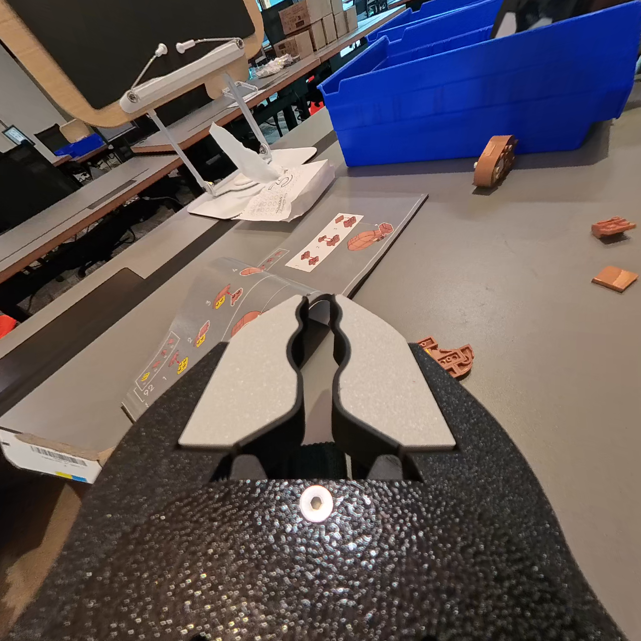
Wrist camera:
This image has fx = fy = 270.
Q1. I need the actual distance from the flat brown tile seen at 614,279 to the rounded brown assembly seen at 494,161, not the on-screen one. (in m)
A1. Around 0.146 metres, point to point.

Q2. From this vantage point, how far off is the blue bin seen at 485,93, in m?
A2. 0.262 metres.

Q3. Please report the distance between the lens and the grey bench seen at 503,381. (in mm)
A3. That's 157 millimetres.

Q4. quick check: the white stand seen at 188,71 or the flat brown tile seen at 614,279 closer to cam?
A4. Pretty sure it's the flat brown tile.

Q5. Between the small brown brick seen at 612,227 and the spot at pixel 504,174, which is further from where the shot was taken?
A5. Looks like the spot at pixel 504,174.

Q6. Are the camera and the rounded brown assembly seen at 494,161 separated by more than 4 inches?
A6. Yes.

